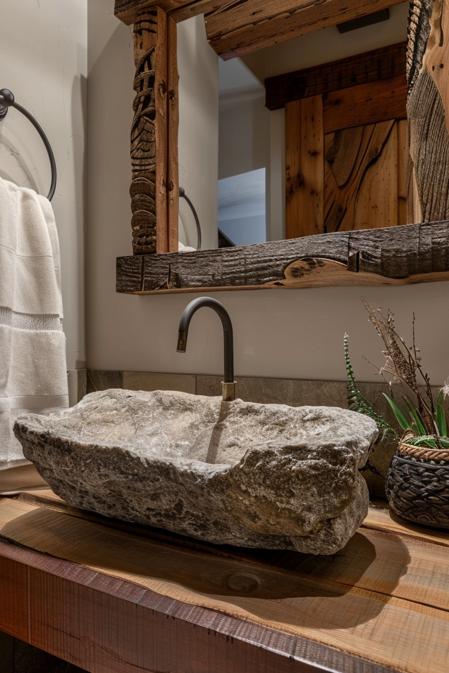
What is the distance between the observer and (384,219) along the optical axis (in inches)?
40.1

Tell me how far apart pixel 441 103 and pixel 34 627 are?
116 cm

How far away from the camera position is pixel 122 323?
135 cm

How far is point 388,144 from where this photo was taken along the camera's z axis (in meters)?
1.04

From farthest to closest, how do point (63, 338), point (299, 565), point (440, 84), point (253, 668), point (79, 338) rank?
point (79, 338) > point (63, 338) > point (440, 84) > point (299, 565) > point (253, 668)

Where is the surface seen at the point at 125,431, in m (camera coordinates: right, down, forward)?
(-0.21, 0.20, 0.99)

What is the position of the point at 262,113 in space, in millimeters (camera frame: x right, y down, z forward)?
(88, -536, 1159)

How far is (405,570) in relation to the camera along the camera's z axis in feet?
2.27

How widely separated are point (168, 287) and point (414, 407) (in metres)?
0.62

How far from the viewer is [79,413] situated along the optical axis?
3.21 ft

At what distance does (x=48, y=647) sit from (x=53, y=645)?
14 millimetres

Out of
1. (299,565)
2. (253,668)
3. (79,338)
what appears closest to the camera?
(253,668)

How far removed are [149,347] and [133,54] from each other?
33.0 inches

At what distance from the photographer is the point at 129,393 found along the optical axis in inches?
41.2

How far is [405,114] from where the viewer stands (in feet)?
3.37

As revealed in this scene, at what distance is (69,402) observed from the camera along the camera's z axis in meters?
1.27

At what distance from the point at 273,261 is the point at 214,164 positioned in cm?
34

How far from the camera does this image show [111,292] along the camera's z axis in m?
1.38

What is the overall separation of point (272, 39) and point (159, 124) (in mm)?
338

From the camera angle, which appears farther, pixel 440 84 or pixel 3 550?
pixel 440 84

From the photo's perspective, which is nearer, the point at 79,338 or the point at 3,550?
the point at 3,550

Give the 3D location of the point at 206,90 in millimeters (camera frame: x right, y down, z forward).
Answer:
(-50, -644, 1254)

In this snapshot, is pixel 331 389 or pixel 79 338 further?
pixel 79 338
